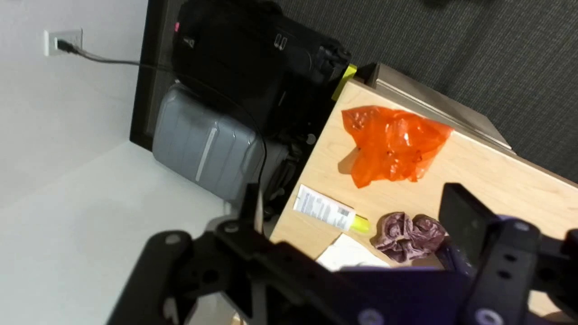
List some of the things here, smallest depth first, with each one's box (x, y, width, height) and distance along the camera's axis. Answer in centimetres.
1. orange plastic bag: [342, 106, 111, 82]; 45.2 cm
2. purple scrunchie: [370, 212, 76, 51]; 52.5 cm
3. white paper: [293, 184, 62, 47]; 55.8 cm
4. white paper: [317, 233, 72, 39]; 57.9 cm
5. black power cord: [57, 40, 210, 149]; 95.1 cm
6. white wall outlet: [44, 29, 39, 27]; 98.2 cm
7. black suitcase: [172, 0, 178, 136]; 110.3 cm
8. gray suitcase: [152, 84, 137, 120]; 132.7 cm

